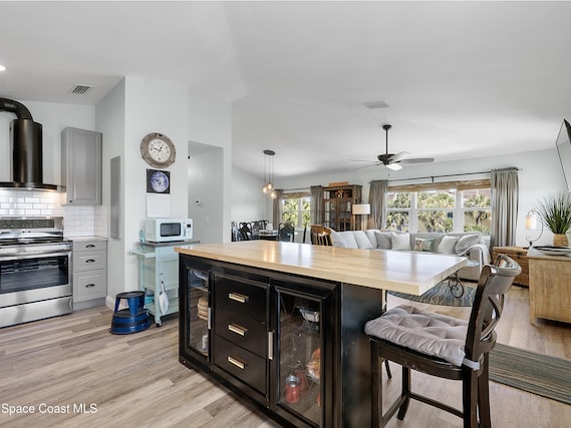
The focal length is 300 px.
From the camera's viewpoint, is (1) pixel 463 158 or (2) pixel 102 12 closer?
(2) pixel 102 12

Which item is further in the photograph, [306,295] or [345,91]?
[345,91]

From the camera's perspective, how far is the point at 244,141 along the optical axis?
265 inches

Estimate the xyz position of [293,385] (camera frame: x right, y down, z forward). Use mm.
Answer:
(45, 965, 1689)

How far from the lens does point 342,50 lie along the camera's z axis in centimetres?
283

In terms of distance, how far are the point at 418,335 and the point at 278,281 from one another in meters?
0.72

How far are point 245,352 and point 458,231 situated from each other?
604 cm

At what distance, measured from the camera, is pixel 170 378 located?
84.9 inches

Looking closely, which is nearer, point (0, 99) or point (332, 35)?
point (332, 35)

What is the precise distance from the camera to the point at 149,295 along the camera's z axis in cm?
337

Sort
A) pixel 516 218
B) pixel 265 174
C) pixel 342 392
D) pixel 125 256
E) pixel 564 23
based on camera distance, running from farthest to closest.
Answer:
pixel 265 174 → pixel 516 218 → pixel 125 256 → pixel 564 23 → pixel 342 392

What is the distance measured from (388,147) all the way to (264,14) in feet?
13.7

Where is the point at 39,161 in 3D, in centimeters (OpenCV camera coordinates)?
(-289, -61, 351)

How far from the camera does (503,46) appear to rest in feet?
8.00

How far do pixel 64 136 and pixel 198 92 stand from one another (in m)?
1.72

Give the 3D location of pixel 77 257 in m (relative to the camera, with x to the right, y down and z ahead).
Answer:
(-2.44, 0.51, 3.51)

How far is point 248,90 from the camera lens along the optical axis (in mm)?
4112

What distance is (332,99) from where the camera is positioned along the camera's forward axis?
13.5 ft

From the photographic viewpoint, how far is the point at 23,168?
338 centimetres

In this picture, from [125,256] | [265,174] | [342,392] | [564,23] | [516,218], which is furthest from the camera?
[265,174]

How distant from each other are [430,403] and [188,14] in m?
3.21

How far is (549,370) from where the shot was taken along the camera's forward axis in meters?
2.34

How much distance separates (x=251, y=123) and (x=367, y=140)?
2.23m
